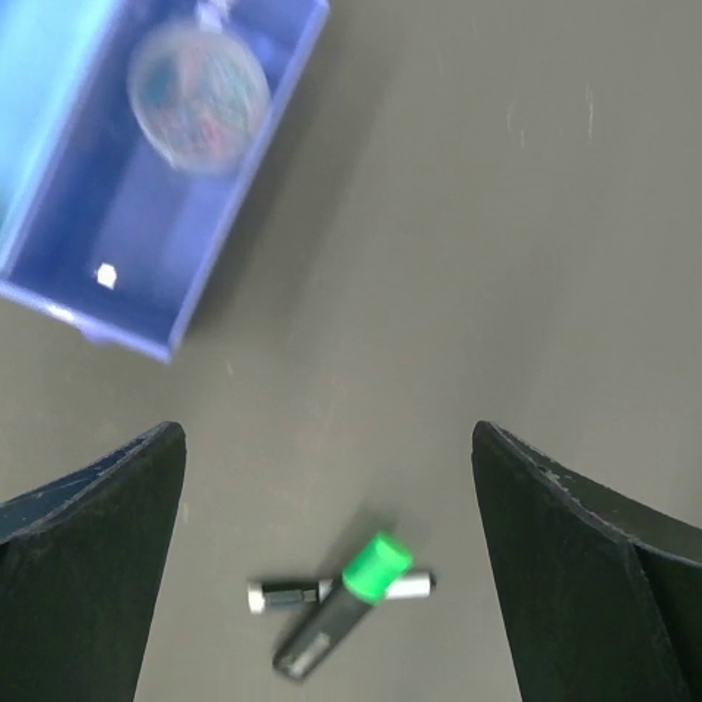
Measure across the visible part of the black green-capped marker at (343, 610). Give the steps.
Physical span ≈ 2.2 cm
Opposite edges: (327, 597), (357, 622)
Span in the image = √((357 - 327)² + (622 - 597)²) = 39 px
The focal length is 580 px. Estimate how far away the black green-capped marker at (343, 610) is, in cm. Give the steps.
Distance = focal length · physical span / span in the image = 580 · 2.2 / 39 = 32.7 cm
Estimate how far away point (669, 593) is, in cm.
6.2
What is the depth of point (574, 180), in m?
0.337
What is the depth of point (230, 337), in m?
0.317
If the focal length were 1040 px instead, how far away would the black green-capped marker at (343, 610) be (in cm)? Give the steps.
Distance = focal length · physical span / span in the image = 1040 · 2.2 / 39 = 58.7 cm
